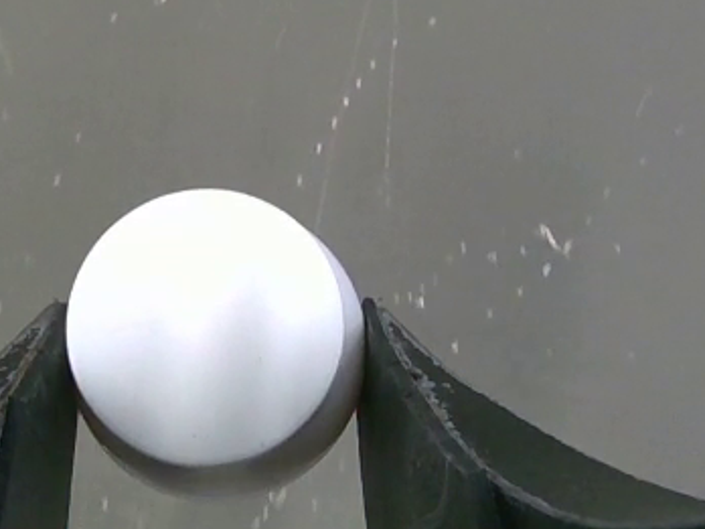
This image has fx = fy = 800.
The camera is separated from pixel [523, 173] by 0.281 m.
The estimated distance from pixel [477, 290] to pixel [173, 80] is 0.128 m.
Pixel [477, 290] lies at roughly 0.271 m from the camera.
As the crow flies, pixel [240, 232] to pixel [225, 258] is 0.004 m.
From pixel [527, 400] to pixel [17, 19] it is 0.222 m.
